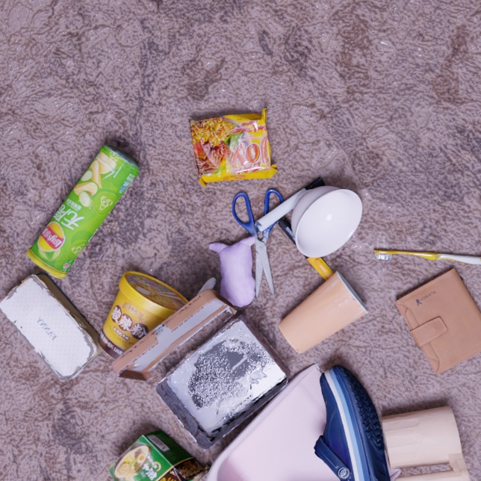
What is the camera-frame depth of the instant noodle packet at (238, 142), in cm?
106.5
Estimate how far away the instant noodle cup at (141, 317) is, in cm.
105.4
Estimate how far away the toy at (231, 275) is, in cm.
107.1
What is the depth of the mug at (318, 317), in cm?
104.3
